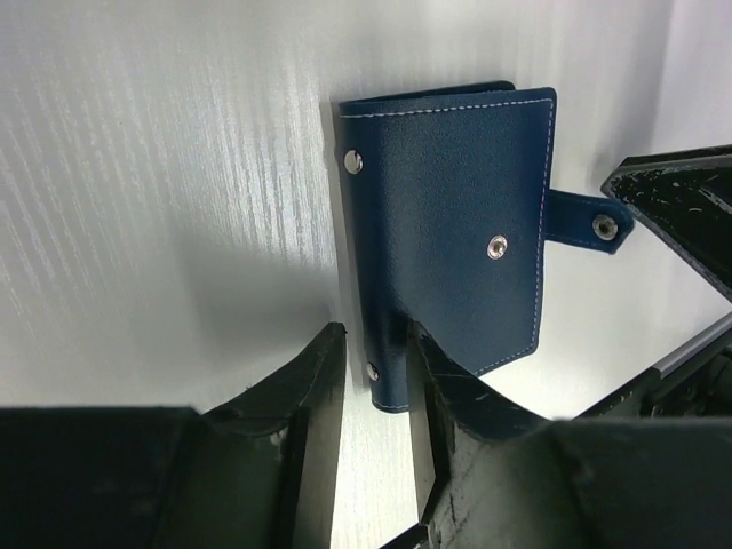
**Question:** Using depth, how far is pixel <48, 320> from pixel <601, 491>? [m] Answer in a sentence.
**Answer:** The straight-line distance between pixel <48, 320> and pixel <601, 491> is 0.120 meters.

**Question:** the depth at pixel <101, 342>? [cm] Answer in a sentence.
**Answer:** Pixel <101, 342> has a depth from the camera of 11.3 centimeters.

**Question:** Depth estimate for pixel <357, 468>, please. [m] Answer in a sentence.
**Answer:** From where the picture was taken, pixel <357, 468> is about 0.180 meters away.

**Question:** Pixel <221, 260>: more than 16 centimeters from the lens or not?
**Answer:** No

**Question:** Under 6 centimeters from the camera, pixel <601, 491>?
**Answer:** Yes

